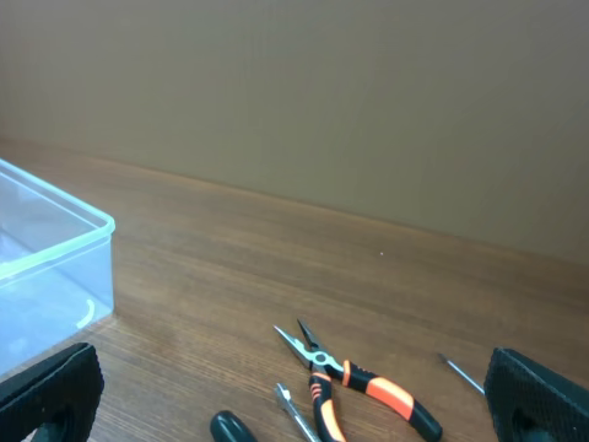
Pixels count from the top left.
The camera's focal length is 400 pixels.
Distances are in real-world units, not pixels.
The Euclidean distance from point [292, 325] to point [520, 372] measures 32.9 cm.
Comparing how far point [490, 392] and point [285, 248] are from the camera, the farther is point [285, 248].
Between point [520, 372] and point [292, 325], the greater distance from the camera belongs to point [292, 325].
Point [491, 147] sits 54.3 cm from the camera.
